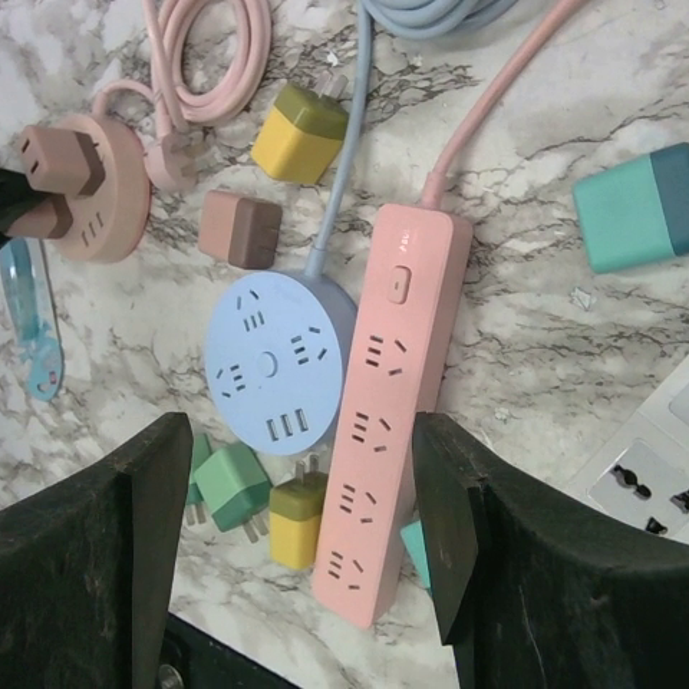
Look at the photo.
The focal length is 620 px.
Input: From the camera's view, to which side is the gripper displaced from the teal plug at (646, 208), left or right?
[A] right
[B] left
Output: B
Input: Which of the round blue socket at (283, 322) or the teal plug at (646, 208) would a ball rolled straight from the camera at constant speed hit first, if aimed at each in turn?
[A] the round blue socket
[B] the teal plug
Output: B
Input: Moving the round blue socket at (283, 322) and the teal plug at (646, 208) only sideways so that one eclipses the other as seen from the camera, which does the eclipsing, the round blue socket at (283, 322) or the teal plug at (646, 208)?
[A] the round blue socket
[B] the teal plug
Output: B
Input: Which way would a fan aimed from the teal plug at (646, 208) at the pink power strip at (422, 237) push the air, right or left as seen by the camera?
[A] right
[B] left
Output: B
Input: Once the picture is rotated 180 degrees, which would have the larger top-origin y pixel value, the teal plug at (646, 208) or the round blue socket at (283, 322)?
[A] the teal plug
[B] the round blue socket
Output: A
